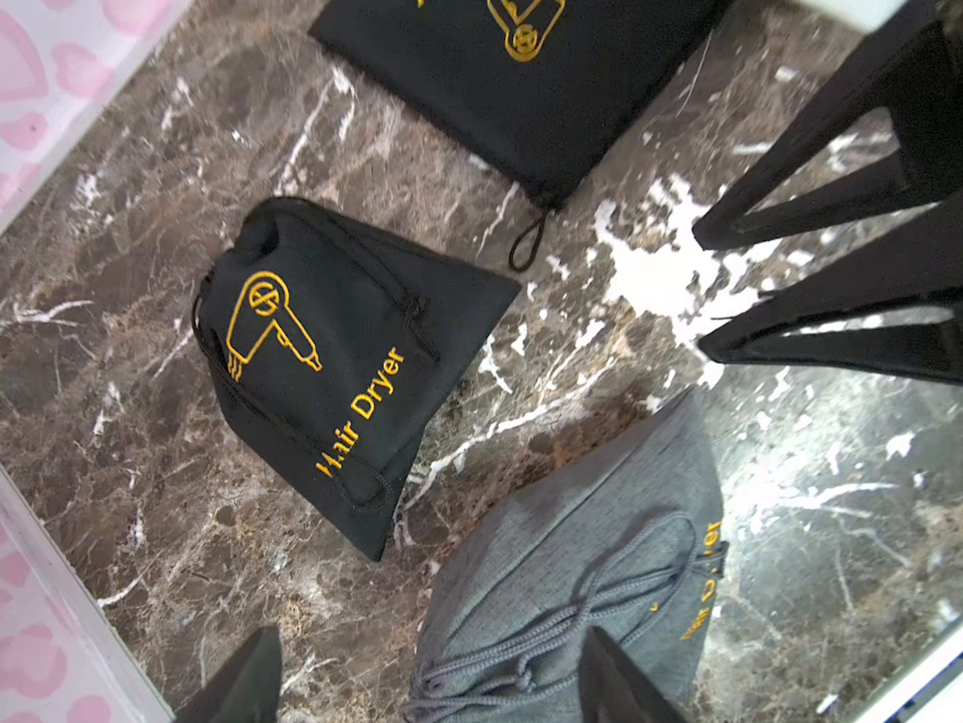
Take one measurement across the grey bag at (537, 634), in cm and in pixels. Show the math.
Actual span ≈ 19.6 cm
Edges: (404, 714), (720, 525)
Apparent span = sqrt((720 - 404)^2 + (714 - 525)^2) = 368 px
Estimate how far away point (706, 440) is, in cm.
25.1
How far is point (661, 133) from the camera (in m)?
0.317
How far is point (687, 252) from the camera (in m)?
0.309
